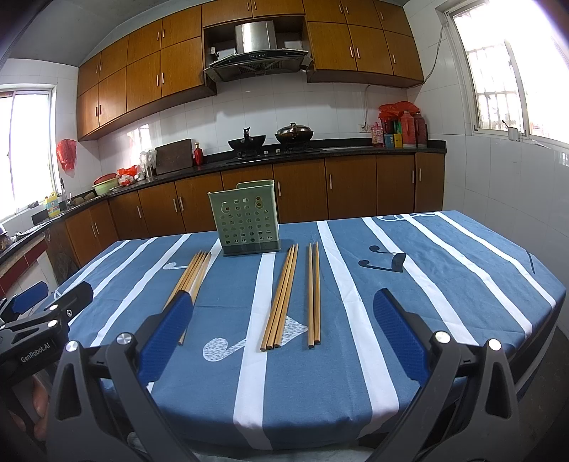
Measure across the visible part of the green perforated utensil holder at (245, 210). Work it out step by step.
Actual size ≈ 12.8 cm
Edges: (215, 221), (276, 214)
Size in pixels = √((276 − 215)² + (221 − 214)²) = 61 px
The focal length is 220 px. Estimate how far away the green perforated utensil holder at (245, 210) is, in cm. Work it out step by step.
Distance from the camera = focal length × actual size / size in pixels = 220 × 12.8 / 61 = 46.2 cm
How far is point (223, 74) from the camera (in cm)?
151.5
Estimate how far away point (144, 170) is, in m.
1.870
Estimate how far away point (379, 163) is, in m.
1.524
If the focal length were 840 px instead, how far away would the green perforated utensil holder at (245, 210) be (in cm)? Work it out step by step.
Distance from the camera = focal length × actual size / size in pixels = 840 × 12.8 / 61 = 176.3 cm
